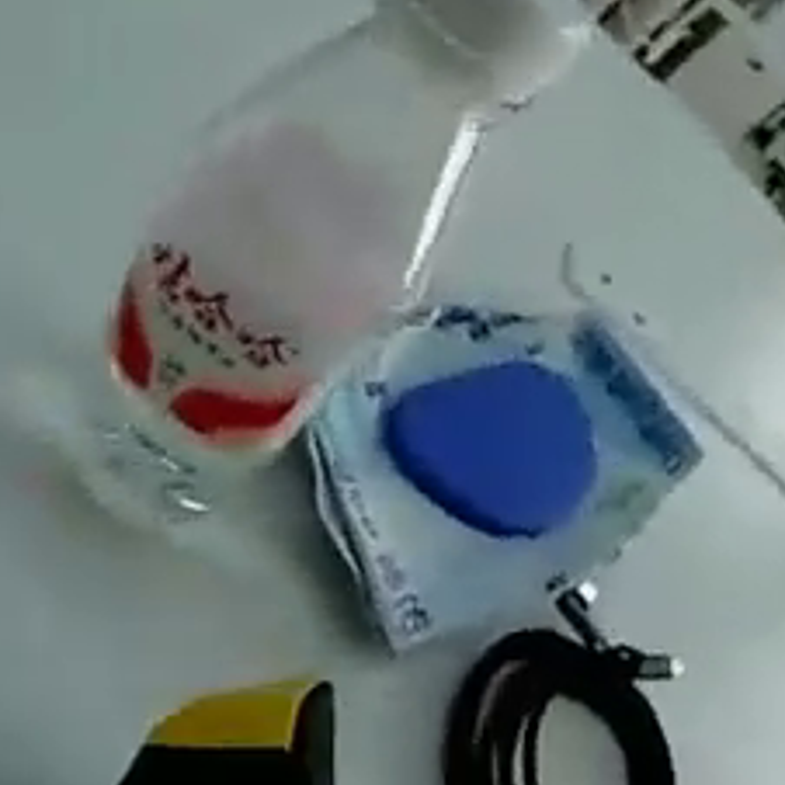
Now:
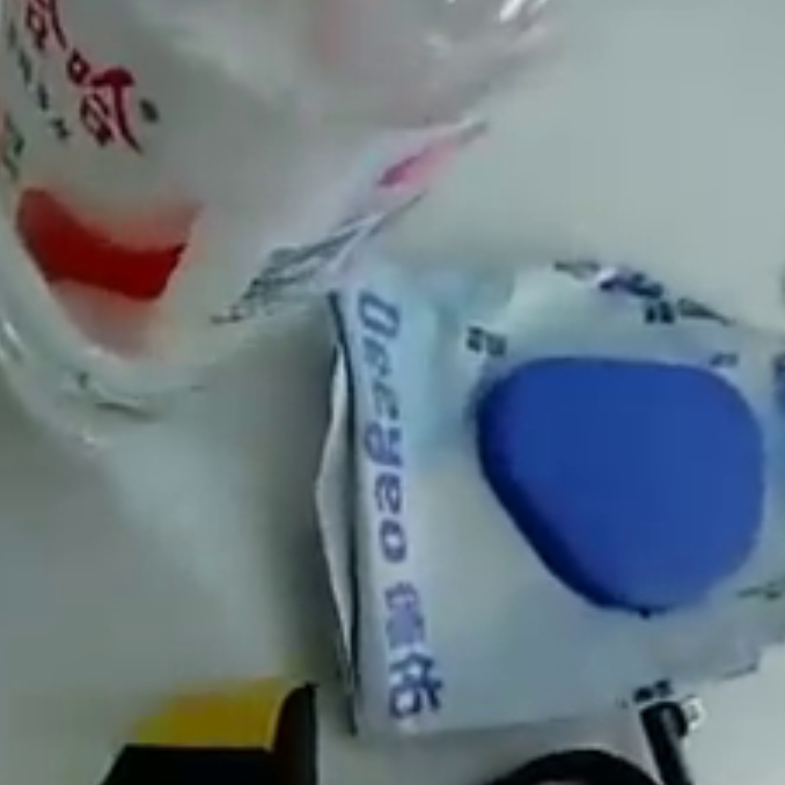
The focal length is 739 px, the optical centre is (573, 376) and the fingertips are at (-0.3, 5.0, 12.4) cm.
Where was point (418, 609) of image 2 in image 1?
[396, 565]
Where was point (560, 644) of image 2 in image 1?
[483, 566]
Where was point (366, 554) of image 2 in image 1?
[359, 538]
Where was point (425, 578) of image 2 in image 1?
[392, 545]
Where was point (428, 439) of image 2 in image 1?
[363, 461]
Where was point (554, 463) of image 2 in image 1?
[444, 454]
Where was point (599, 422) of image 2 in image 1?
[465, 419]
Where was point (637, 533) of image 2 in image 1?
[512, 483]
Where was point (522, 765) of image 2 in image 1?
[486, 652]
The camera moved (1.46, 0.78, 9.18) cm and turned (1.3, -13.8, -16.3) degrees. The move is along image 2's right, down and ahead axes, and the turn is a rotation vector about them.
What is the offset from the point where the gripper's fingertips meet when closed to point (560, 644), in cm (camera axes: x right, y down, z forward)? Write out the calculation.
Match in image 1: (483, 566)
Lens distortion: small
With the camera's turn undone = (483, 566) rotated by (-1.3, 13.8, 16.3) degrees = (607, 574)
Shift in y = 574 - 644 = -70 px
Pixels from centre = 574 - 376 = 198 px
Depth = (focal length * move down - pixels from centre * move ahead) / shift = (739 * 0.78 - 198 * 9.18) / (-70) = (576.42 - 1817.64) / (-70) = -1241.22 / (-70) = 17.7 cm
Right of the camera: about -0.3 cm
Down from the camera: about 6.7 cm
Offset = (right, down, depth) - fingertips = (-0.3, 6.7, 17.7) - (-0.3, 5.0, 12.4) = (0.0, 1.7, 5.3) cm
Between the fingers? no
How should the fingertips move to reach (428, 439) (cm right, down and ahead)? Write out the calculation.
Match in image 1: (363, 461)
Lens distortion: too large to triangulate
Estimated depth: about 16.8 cm
Right of the camera = (x - centre x) * depth / focal length = (428 - 573) * 16.8 / 739 = -3.3 cm
Down from the camera = (y - centre y) * depth / focal length = (439 - 376) * 16.8 / 739 = 1.4 cm
Offset = (right, down, depth) - fingertips = (-3.3, 1.4, 16.8) - (-0.3, 5.0, 12.4) = (-3.0, -3.6, 4.4) cm
Between the fingers? no
